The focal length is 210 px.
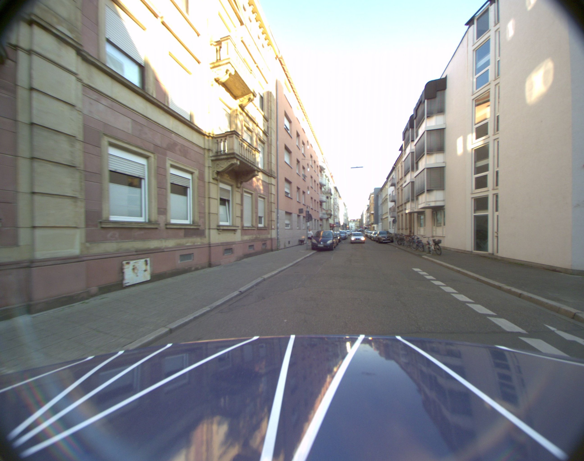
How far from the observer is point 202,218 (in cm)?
775

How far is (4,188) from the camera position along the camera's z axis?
338 cm

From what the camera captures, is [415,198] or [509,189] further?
[415,198]

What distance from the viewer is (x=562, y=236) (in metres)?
6.61

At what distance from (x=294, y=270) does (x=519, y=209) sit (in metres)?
9.55

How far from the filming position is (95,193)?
4.59 metres

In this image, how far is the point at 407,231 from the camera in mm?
26800

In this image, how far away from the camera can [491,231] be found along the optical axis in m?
10.9

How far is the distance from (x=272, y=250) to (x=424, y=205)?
12.6m

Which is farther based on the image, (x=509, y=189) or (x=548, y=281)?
(x=509, y=189)

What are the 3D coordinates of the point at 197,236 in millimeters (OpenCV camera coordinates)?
(-3508, 146, 7535)

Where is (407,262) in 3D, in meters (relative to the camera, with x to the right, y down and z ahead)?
(6.13, 1.58, 11.03)

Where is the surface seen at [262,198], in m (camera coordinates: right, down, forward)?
(-1.92, -2.12, 12.68)

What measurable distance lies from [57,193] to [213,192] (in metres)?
4.50

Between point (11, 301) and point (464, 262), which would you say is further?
point (464, 262)

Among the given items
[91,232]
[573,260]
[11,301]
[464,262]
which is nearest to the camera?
[11,301]

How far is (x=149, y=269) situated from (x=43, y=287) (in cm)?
204

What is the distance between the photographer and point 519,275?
713cm

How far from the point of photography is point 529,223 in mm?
7870

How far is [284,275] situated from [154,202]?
16.0ft

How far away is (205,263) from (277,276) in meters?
2.74

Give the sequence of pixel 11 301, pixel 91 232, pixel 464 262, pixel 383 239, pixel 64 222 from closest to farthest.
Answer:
pixel 11 301, pixel 64 222, pixel 91 232, pixel 464 262, pixel 383 239

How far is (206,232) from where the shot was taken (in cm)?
787
